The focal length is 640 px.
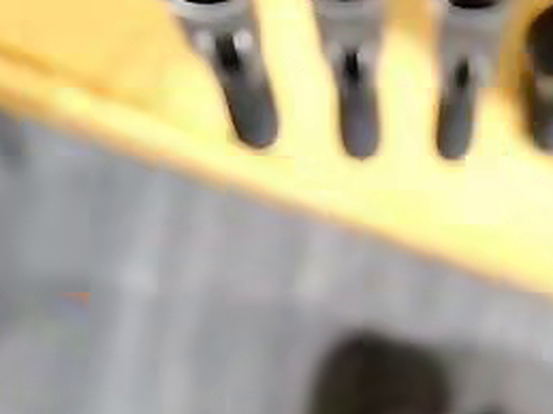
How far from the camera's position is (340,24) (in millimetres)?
154

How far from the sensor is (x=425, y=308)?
69.2cm

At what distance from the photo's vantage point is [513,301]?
2.488 feet

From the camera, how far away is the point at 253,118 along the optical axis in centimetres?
17.6

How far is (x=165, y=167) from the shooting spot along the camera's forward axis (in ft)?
1.86

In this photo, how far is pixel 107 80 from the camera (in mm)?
336

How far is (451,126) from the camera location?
0.587ft

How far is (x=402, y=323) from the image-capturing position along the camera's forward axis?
0.68 metres
